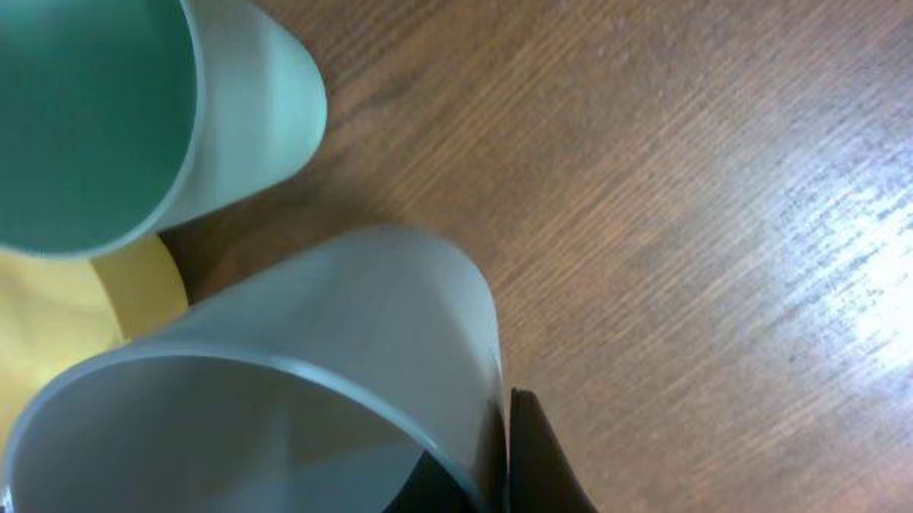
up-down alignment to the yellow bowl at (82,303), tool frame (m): down 0.038
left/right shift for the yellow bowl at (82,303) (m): left 0.167
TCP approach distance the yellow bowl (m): 0.101
